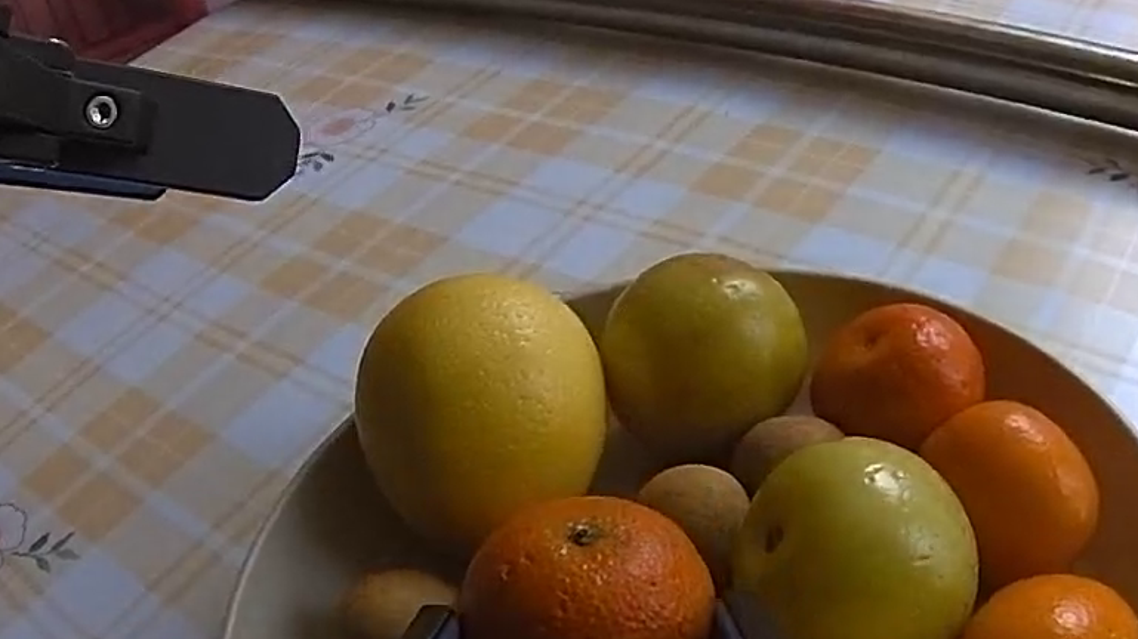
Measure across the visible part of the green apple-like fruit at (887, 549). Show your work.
Physical span ≈ 4.5 cm
Edge pixels: (734, 553), (975, 547)
Span in the image = sqrt((975 - 734)^2 + (553 - 547)^2) = 241 px
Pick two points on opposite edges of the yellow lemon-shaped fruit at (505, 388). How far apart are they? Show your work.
Physical span ≈ 5.5 cm
Edge pixels: (366, 460), (592, 344)
Span in the image = sqrt((592 - 366)^2 + (460 - 344)^2) = 254 px
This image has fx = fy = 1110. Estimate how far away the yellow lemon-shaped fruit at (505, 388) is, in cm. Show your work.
Distance = focal length * physical span / span in the image = 1110 * 5.5 / 254 = 24.0 cm
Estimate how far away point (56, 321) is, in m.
0.371
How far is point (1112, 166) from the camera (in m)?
0.341
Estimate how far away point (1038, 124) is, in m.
0.367
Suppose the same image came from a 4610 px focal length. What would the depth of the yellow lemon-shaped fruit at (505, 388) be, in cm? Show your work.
Distance = focal length * physical span / span in the image = 4610 * 5.5 / 254 = 99.8 cm
